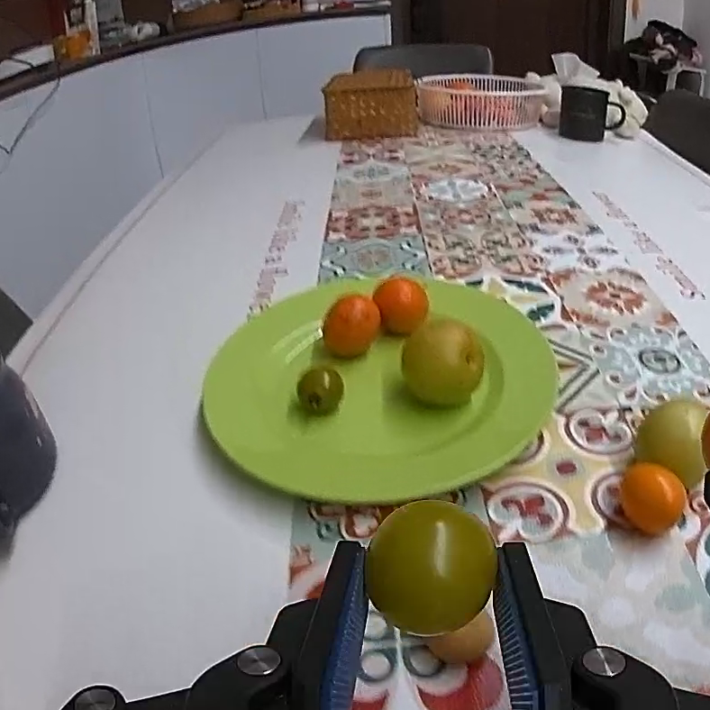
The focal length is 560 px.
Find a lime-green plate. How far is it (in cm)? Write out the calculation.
Location: (383, 445)
Opposite edges: (202, 394), (556, 389)
Span in the image = √((556 - 202)² + (394 - 389)²) = 354 px
Real span ≈ 21.5 cm
Depth = focal length × real span / span in the image = 560 × 21.5 / 354 = 34.0 cm
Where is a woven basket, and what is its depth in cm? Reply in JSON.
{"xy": [373, 104], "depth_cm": 82.2}
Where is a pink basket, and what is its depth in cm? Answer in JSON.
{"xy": [448, 100], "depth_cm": 88.5}
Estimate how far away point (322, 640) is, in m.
0.081
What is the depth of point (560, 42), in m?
2.005
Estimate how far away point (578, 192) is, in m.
0.650
